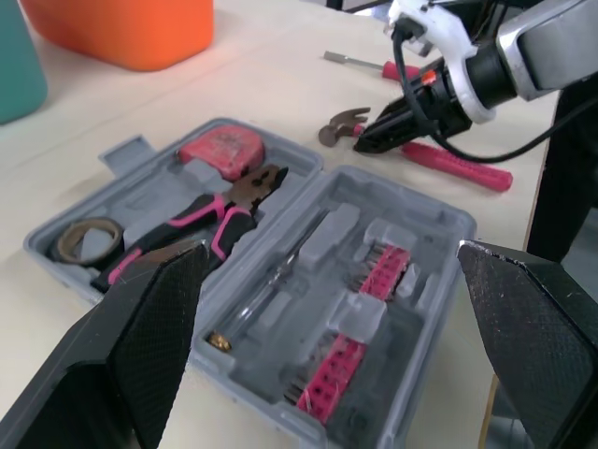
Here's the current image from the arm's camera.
**Question:** how far is the pliers at (234,206) from the tape roll at (63,252) in real life
Tell me briefly.
**Answer:** Just about 115 millimeters.

**Question:** Give me the width of the tape roll, please. Tell me briefly.
**Answer:** 44 millimeters wide.

**Question:** What depth would a depth sensor at the camera report for the pliers at (234,206)? Tell me briefly.
**Answer:** Depth: 271 millimeters.

**Question:** Between the tape roll and the pink-handled screwdriver at (389,75), which is nearer the lens? Tell me briefly.
**Answer:** Going with the tape roll.

